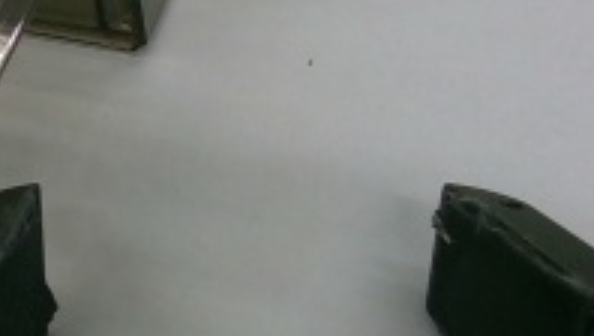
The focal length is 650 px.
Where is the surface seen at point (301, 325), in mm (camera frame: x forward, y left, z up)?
(105, 0, -25)

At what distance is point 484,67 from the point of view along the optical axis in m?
0.14

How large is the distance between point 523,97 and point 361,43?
32mm

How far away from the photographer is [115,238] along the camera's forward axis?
0.362ft

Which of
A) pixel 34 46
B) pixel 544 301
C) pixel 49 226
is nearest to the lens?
pixel 544 301

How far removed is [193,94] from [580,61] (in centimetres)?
7.6

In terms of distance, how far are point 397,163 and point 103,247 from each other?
0.06 m

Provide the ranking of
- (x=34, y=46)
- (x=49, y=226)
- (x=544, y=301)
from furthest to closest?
(x=34, y=46) > (x=49, y=226) > (x=544, y=301)

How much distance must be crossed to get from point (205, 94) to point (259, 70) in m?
0.01

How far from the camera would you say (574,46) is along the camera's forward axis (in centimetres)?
14.2

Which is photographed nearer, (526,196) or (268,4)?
(526,196)

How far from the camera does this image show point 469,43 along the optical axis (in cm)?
14.1

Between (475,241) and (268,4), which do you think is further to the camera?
(268,4)

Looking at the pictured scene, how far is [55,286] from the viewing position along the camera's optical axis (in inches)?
4.11

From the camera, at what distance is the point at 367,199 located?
0.12 meters

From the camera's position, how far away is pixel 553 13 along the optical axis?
0.15 meters

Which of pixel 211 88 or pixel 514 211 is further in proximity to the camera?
pixel 211 88

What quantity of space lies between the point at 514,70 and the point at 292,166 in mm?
50

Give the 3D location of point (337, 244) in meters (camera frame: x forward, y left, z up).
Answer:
(0.114, -0.006, -0.013)

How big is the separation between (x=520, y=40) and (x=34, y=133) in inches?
3.90

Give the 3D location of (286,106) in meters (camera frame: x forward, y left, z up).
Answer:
(0.129, 0.002, 0.012)

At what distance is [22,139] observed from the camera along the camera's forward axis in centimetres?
11.9

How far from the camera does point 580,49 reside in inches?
5.59
